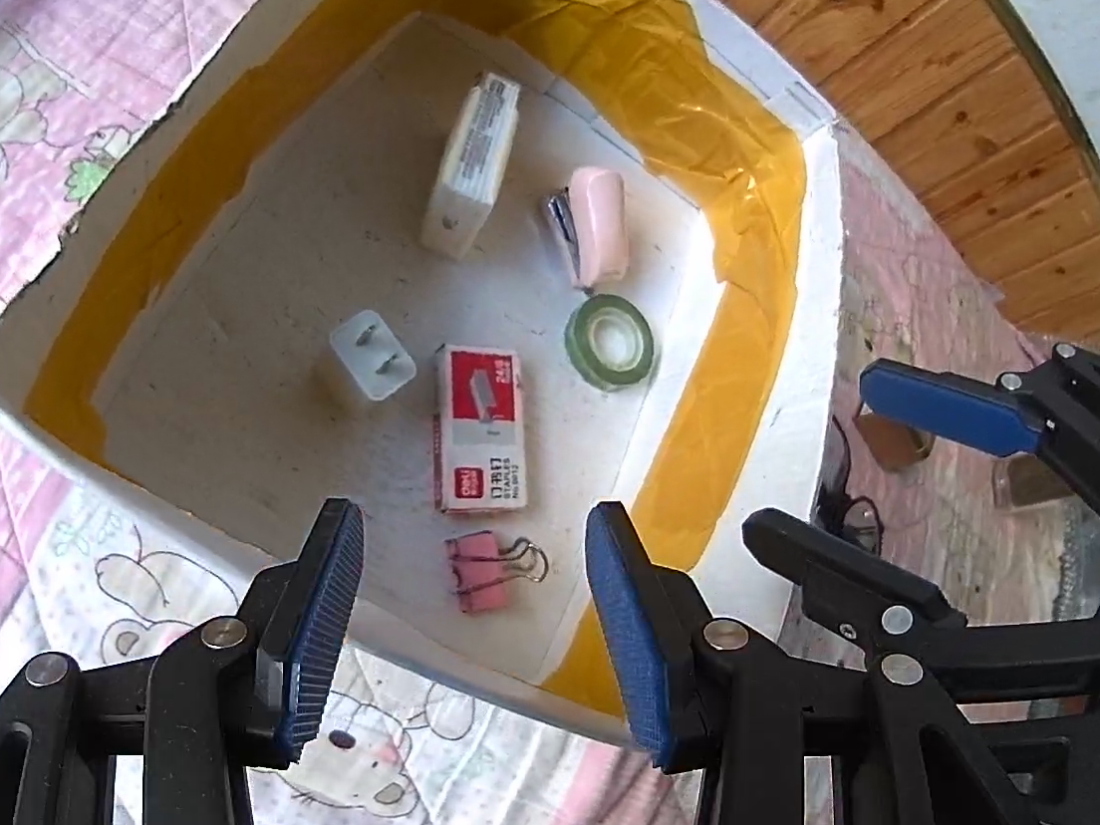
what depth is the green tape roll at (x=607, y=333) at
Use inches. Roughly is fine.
Approximately 12 inches
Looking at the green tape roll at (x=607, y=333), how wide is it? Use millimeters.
Approximately 49 millimeters
